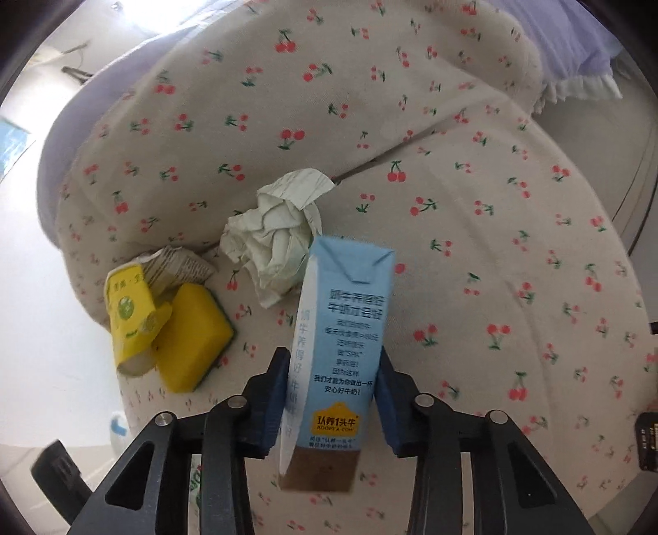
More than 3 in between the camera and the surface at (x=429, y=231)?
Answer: Yes
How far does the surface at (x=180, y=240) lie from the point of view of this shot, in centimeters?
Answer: 17.5 cm
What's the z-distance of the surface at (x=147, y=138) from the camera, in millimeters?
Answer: 104 mm
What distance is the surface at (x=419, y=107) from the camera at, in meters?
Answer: 0.141 m
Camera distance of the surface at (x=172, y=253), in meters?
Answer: 0.177 m
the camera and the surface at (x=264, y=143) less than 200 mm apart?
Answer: Yes
